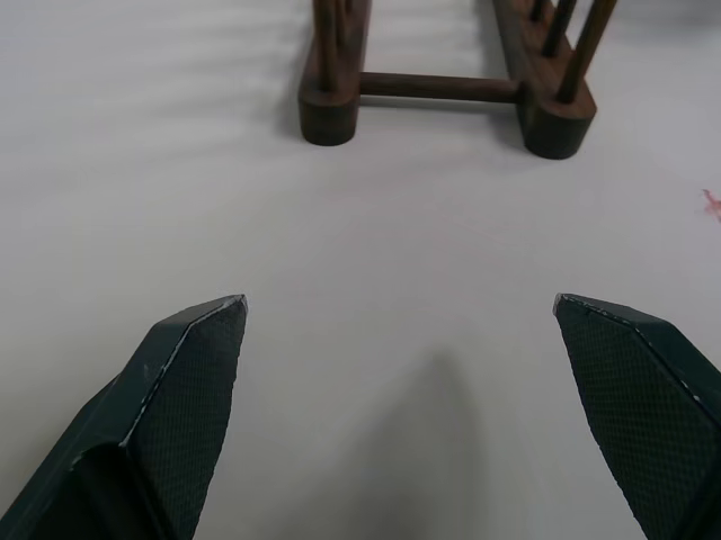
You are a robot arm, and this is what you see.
**Work out how far point (531, 131) is from the camera's viewpoint. Report lengths in mm.**
180

**Point (454, 79) is further than point (353, 510) by how much in mm?**
86

**What's the length of the vector from point (454, 79) to point (366, 156) in mm?**
53

**Compute the depth of point (635, 359) in camera coordinates. Report lengths in mm.**
72

**Can you tell how far the rack at (445, 86) is from the camera in mm?**
190

